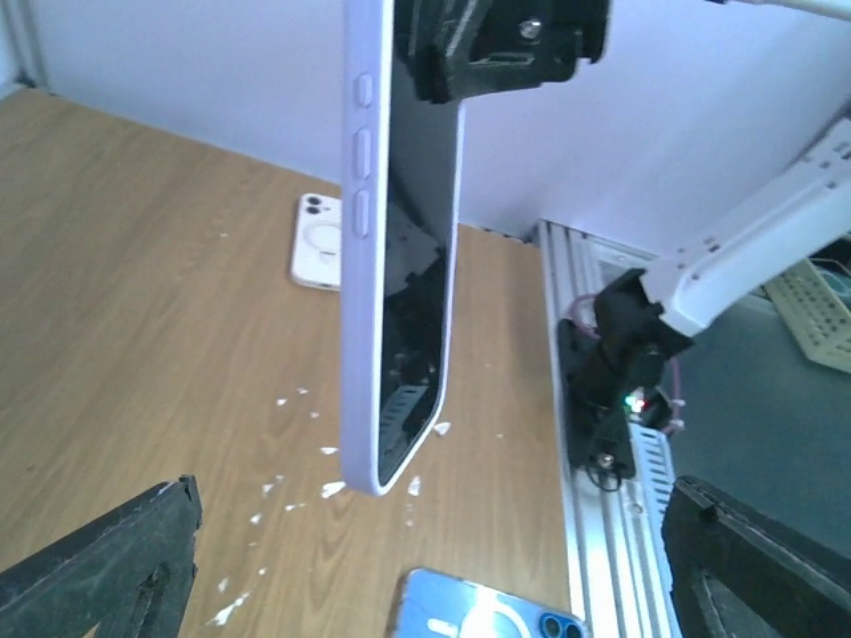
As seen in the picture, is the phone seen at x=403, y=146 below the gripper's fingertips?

No

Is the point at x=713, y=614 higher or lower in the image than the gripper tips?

Lower

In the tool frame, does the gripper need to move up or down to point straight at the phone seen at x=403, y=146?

Up

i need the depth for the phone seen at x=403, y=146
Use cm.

14.0 cm

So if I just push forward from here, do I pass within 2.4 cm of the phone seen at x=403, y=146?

No

